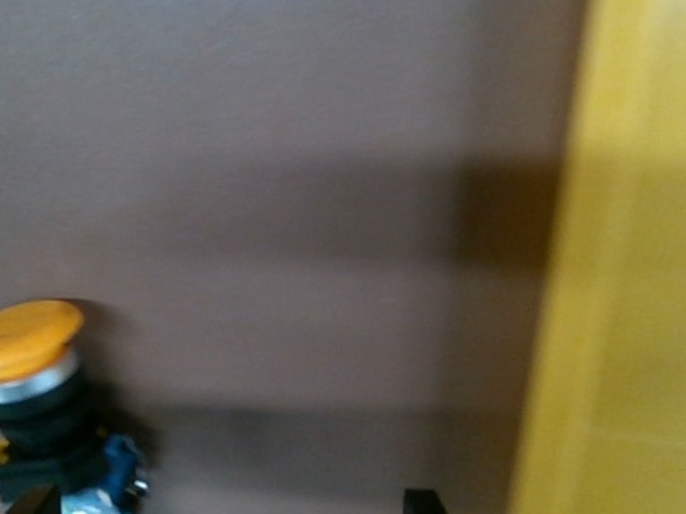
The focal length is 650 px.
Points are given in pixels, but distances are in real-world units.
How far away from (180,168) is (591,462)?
15.7 cm

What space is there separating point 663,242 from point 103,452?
0.173m

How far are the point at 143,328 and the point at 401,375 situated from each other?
8.2cm

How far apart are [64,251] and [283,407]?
84 mm

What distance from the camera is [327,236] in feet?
0.625

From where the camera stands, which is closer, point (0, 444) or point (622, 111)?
point (622, 111)

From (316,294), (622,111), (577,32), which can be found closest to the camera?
(622,111)

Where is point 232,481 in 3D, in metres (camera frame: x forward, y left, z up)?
(0.215, 0.037, -0.076)

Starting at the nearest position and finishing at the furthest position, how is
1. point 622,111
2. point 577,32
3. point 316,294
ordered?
1. point 622,111
2. point 577,32
3. point 316,294

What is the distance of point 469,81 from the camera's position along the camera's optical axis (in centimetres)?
17.9

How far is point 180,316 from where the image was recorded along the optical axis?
0.198 metres

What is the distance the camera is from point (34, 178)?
185 mm

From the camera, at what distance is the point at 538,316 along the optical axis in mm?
198

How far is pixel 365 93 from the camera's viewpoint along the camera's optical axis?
0.588ft

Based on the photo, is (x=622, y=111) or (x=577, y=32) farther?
(x=577, y=32)

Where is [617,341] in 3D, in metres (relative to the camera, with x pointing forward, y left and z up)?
(0.199, -0.081, -0.025)

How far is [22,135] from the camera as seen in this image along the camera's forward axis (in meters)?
0.181

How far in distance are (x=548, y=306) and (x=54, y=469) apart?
0.496ft

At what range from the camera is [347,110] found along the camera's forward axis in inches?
7.11

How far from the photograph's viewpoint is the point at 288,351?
0.201 metres

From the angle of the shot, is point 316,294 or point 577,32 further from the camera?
point 316,294

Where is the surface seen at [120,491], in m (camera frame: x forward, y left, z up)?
(0.188, 0.067, -0.071)

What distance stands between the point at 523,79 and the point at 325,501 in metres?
0.145
